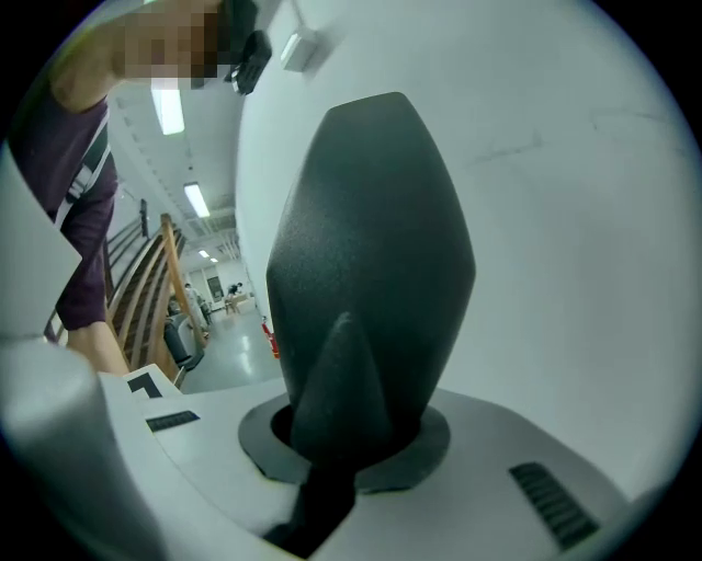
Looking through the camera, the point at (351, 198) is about 6.2 cm away.
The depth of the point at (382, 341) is 6.1 cm.
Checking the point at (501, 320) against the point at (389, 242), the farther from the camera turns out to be the point at (501, 320).
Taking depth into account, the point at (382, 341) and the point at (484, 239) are 12.4 cm apart.
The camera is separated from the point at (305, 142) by 27.1 cm.
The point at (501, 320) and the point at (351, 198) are 15.6 cm apart.
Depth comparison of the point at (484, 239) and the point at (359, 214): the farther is the point at (484, 239).
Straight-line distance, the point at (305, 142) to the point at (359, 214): 34.5 cm.
